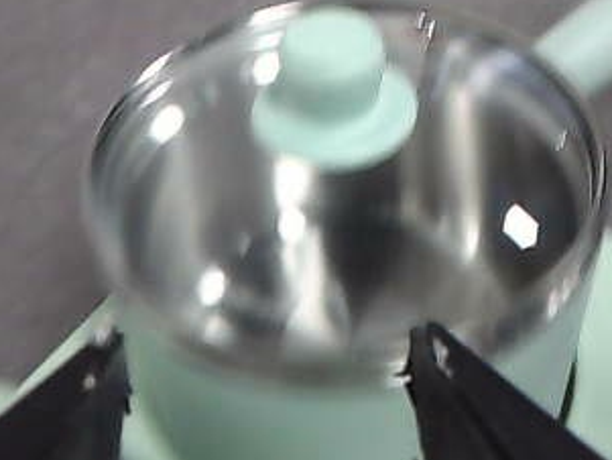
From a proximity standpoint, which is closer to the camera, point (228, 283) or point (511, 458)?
point (511, 458)

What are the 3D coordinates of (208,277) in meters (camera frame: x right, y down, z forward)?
(-0.032, 0.016, 0.308)

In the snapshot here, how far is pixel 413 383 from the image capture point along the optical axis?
119 mm

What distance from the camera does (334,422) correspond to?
24.6 cm

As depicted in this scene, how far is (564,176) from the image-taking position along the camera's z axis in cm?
28.9

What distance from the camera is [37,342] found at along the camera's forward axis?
430 mm

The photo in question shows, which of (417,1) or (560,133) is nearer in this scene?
(560,133)

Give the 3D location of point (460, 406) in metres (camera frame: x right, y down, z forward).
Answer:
(0.016, 0.018, 0.098)

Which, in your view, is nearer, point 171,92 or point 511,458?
point 511,458

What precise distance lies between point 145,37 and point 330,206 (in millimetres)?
322

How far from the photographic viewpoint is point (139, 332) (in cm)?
26.7

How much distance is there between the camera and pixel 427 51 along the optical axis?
31.9 centimetres

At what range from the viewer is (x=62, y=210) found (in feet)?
1.604

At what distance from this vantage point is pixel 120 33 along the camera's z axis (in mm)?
599

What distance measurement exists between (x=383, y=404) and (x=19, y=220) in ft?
0.989

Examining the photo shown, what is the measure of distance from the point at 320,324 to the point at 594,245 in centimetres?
9.7

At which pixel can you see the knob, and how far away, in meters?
[334,88], 0.257 meters

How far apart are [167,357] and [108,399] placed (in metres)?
0.148
